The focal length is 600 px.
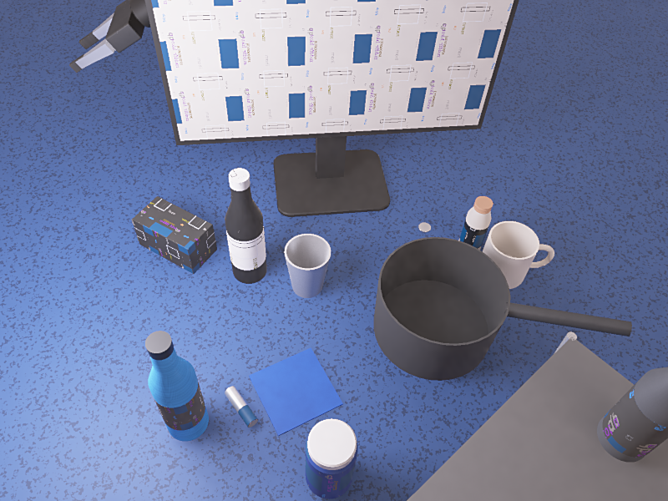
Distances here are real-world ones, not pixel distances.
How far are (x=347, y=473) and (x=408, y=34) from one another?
664mm

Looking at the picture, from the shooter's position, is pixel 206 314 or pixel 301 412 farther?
pixel 206 314

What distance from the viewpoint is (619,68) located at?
4.890 feet

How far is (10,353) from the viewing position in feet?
3.059

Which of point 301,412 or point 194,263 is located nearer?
point 301,412

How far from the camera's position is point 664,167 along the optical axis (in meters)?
1.266

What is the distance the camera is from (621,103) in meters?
1.401

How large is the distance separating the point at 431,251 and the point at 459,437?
297 mm

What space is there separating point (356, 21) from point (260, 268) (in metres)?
0.427

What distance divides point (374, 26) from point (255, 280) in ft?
1.511

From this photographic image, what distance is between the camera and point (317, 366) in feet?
3.074

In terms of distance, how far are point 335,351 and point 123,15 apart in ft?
2.298

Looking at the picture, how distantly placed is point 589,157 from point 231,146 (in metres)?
0.761

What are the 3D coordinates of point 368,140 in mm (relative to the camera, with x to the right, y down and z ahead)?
(74, -236, 1281)

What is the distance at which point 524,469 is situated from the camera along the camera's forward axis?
604 mm

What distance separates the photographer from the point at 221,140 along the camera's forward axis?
3.510ft

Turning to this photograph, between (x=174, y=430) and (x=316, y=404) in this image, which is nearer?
(x=174, y=430)

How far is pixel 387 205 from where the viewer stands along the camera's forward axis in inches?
45.34

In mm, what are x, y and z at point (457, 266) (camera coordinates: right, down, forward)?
(207, 27, 1005)

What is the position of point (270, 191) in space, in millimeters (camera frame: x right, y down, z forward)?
(-126, -116, 1174)

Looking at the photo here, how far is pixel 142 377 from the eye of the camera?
0.916 m
